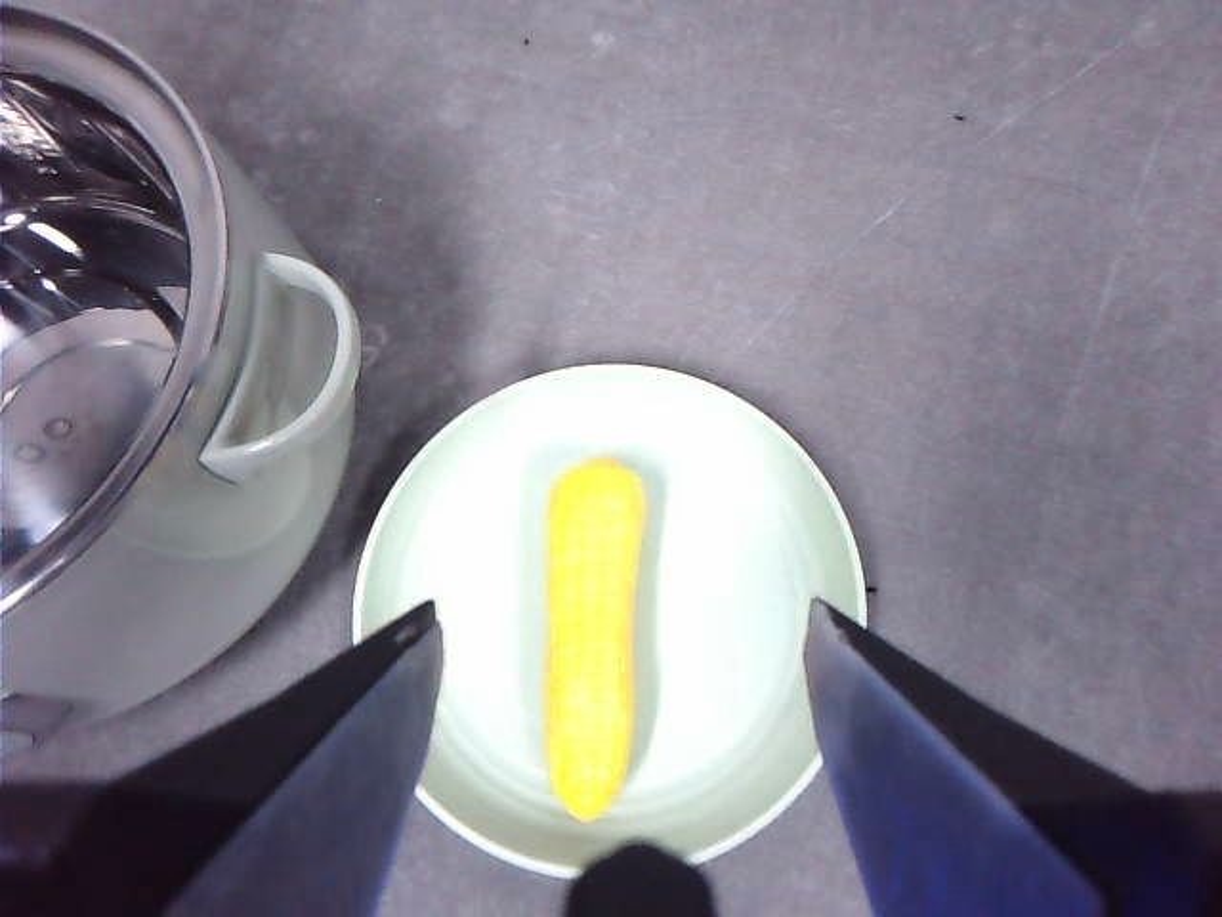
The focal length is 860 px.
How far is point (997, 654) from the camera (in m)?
0.350
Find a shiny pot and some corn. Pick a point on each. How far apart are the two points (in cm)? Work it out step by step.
Shiny pot: pixel (180, 358), depth ≈ 24.7 cm
Corn: pixel (596, 514), depth ≈ 33.0 cm
Difference in the image plane ≈ 12.7 cm
Depth difference = 33.0 - 24.7 = 8.3 cm
Total distance = √(difference in the image plane² + depth difference²) = √(12.7² + 8.3²) = 15.2 cm
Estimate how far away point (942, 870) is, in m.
0.090
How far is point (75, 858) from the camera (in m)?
0.053
